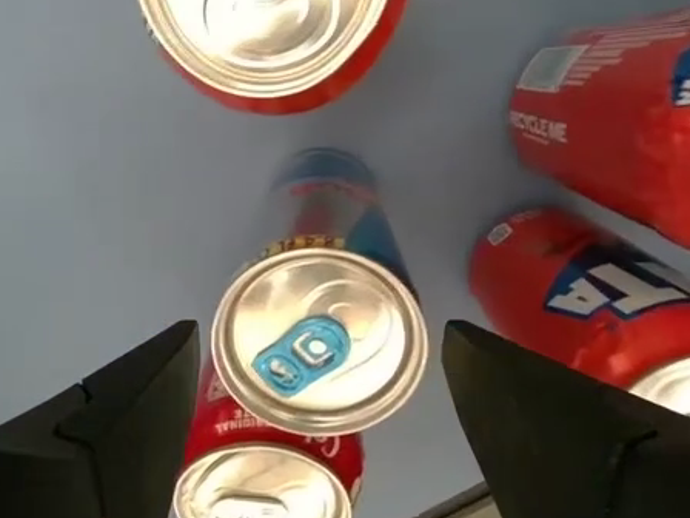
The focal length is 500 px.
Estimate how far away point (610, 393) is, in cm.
7.1
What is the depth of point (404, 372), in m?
0.123
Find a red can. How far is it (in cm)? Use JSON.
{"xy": [638, 97], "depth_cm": 13.6}
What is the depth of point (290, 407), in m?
0.130
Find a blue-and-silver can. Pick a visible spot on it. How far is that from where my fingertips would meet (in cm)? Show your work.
Where the fingertips would meet: pixel (321, 343), depth ≈ 11.0 cm
Blue-and-silver can: pixel (321, 338), depth ≈ 12.0 cm
Forward = object depth − fingertip depth = 12.0 − 11.0 = 1.0 cm
Right of the fingertips ≈ 0.1 cm
Down from the fingertips ≈ 0.1 cm
Distance = √(forward² + right² + down²) = √(1.0² + 0.1² + 0.1²) = 1.0 cm
